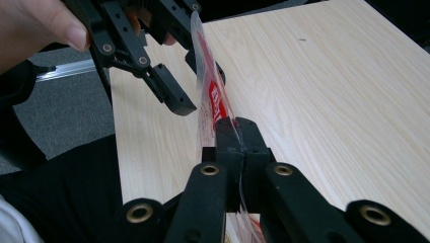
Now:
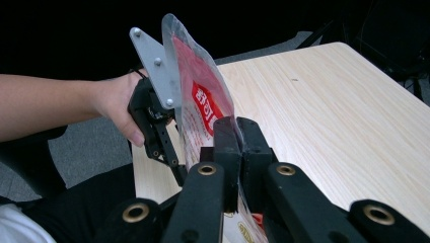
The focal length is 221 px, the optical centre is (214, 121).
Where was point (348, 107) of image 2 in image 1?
[362, 72]
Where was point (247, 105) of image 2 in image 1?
[248, 69]
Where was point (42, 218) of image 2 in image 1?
[14, 195]
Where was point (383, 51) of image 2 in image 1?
[392, 13]
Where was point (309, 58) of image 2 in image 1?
[319, 15]
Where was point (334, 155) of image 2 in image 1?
[344, 126]
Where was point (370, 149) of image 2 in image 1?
[385, 120]
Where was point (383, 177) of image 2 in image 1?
[398, 151]
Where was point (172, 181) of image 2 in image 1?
[162, 155]
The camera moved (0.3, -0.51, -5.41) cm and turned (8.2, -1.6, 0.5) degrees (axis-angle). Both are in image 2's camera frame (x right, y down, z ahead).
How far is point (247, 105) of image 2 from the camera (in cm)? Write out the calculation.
In image 1: (248, 69)
Lens distortion: small
Corrected for the turn = (248, 69) rotated by (-8.2, 1.6, -0.5) degrees = (253, 101)
Parallax in x = 253 - 247 = 6 px, too small to triangulate
Depth by eye: about 46.3 cm
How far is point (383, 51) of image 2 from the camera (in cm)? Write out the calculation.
In image 1: (392, 13)
Lens distortion: small
Corrected for the turn = (392, 13) rotated by (-8.2, 1.6, -0.5) degrees = (391, 46)
Parallax in x = 391 - 383 = 8 px, too small to triangulate
Depth by eye: about 133.2 cm
